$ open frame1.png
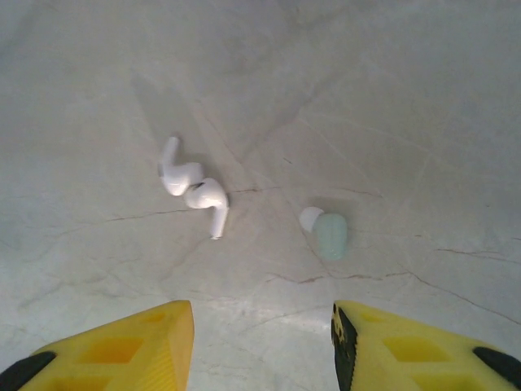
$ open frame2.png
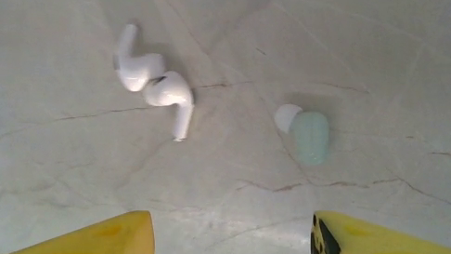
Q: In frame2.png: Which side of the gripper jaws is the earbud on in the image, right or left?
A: left
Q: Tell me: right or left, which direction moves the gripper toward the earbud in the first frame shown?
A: left
